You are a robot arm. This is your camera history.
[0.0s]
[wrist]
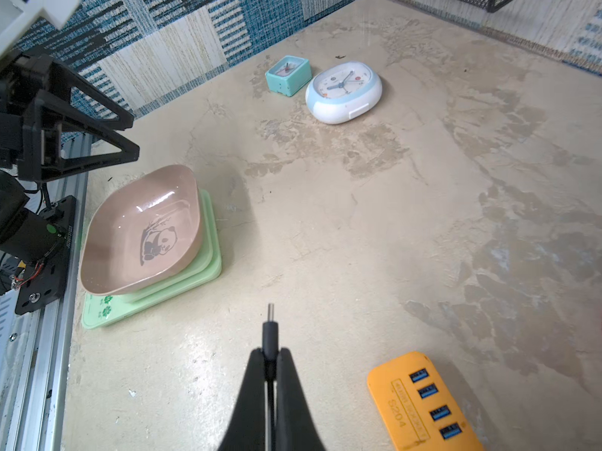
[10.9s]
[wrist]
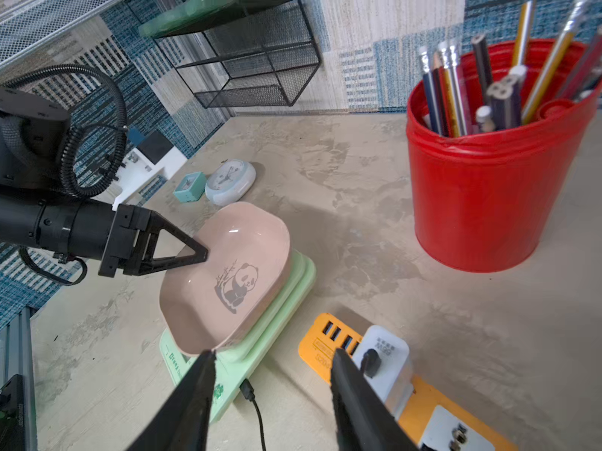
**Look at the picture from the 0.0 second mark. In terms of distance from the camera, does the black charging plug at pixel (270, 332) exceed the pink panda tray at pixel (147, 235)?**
No.

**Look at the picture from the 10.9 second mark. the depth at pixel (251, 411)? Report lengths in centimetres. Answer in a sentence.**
I'd say 26.1 centimeters.

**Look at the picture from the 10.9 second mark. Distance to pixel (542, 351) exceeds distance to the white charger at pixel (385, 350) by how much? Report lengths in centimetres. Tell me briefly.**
About 4.0 centimeters.

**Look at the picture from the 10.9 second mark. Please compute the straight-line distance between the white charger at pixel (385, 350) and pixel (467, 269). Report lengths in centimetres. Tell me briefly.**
Roughly 14.7 centimeters.

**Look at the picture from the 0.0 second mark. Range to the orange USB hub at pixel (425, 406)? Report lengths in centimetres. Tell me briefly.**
About 18.8 centimeters.

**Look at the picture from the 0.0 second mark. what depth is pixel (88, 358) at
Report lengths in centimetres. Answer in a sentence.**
I'd estimate 27.5 centimeters.

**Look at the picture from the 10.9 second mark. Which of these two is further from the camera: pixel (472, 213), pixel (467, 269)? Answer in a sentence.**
That's pixel (467, 269).

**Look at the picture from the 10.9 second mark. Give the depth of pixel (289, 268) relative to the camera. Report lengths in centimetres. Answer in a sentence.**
I'd say 25.2 centimeters.

